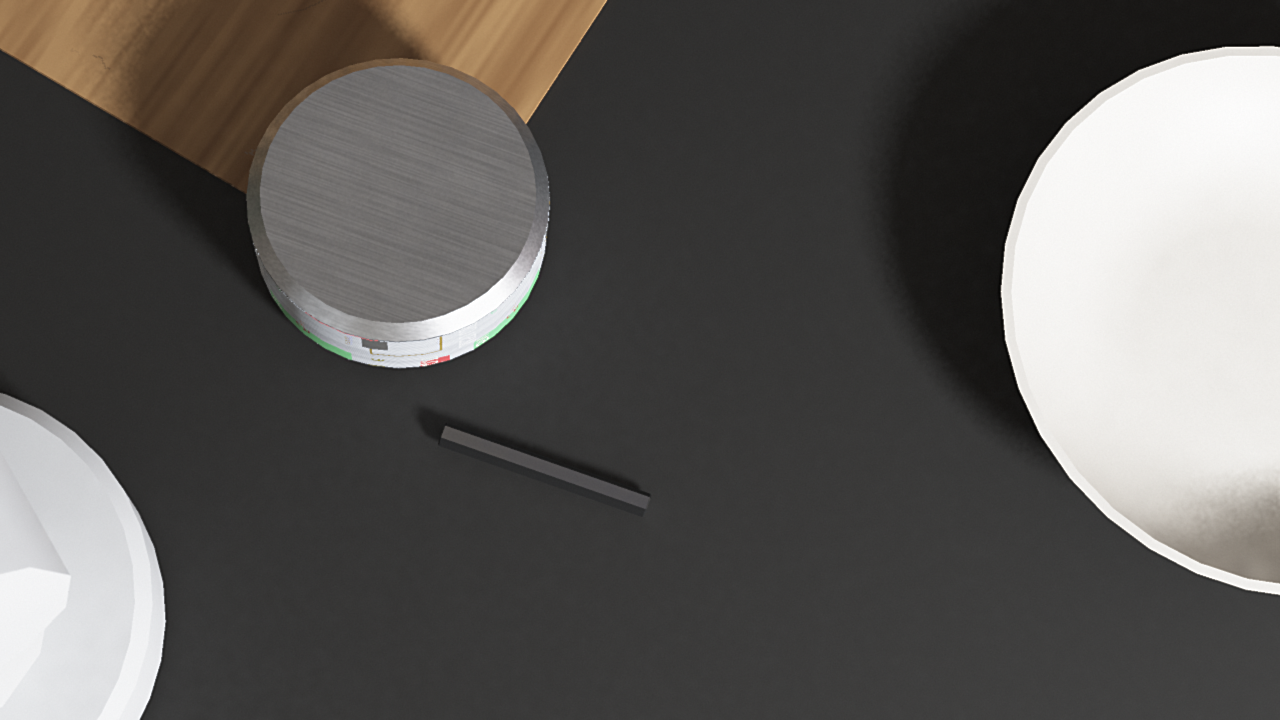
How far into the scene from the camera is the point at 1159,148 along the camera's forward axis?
2.146ft

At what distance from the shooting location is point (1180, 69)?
644 mm

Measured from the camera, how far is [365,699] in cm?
60.1

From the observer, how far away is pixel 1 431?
57.8 cm

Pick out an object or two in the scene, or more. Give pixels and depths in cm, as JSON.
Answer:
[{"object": "can", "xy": [398, 212], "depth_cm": 60.3}]

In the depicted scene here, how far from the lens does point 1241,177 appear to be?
0.66 meters

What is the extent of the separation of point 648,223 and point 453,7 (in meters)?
0.09

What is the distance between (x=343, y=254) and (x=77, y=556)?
10.9cm

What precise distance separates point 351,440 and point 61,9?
0.16 metres

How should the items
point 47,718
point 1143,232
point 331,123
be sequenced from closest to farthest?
1. point 47,718
2. point 331,123
3. point 1143,232

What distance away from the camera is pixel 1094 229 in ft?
2.13

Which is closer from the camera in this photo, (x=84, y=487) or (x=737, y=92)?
(x=84, y=487)

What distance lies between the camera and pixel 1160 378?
64.3 centimetres

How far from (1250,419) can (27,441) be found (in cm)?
35.1

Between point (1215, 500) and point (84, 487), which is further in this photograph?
point (1215, 500)

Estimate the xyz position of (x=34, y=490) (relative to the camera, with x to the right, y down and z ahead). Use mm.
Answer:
(-161, 35, 575)

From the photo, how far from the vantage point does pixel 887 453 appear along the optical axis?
0.63 metres

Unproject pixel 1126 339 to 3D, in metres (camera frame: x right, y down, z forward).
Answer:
(0.145, -0.006, 0.646)
